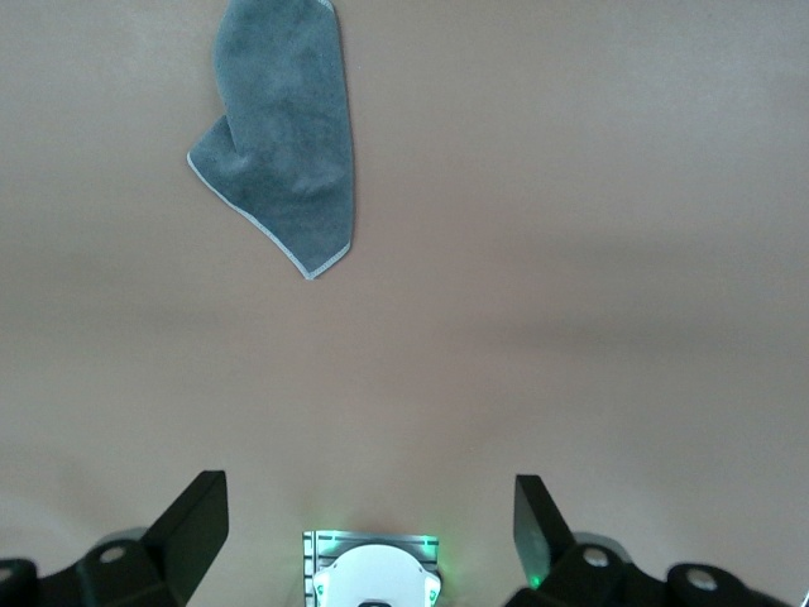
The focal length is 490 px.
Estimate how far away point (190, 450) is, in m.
0.648
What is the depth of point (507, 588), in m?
0.735
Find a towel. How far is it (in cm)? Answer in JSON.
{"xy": [276, 157], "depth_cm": 49.7}
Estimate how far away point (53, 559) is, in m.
0.724
